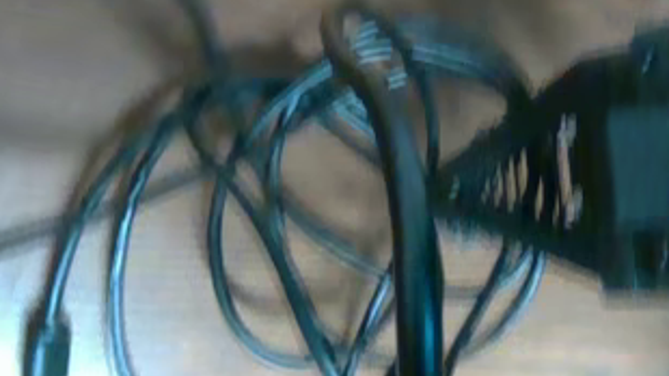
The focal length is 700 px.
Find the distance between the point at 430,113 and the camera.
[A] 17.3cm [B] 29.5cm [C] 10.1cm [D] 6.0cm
B
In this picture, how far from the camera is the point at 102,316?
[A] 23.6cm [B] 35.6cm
A
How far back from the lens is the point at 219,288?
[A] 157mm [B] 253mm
B
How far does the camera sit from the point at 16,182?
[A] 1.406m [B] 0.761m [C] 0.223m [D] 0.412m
C
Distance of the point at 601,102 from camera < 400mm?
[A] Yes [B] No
A
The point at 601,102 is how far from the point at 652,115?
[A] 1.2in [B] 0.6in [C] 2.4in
B
